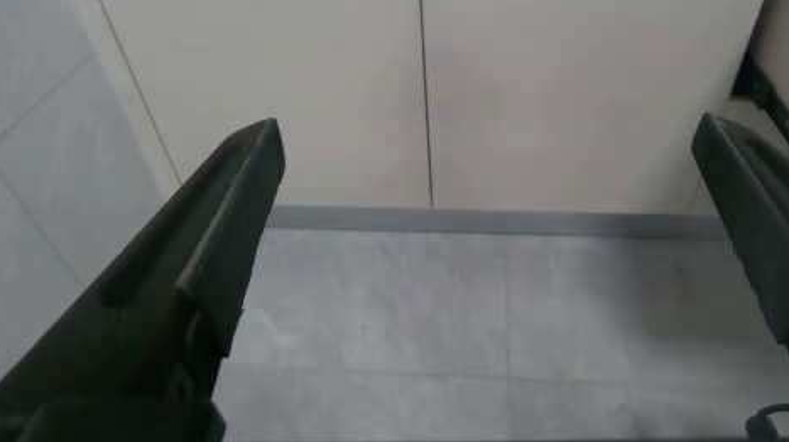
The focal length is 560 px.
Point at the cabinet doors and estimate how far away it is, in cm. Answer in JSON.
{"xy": [590, 19], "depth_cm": 65.3}
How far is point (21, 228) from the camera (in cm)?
58.0
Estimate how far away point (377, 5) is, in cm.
65.0
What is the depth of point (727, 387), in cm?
77.7
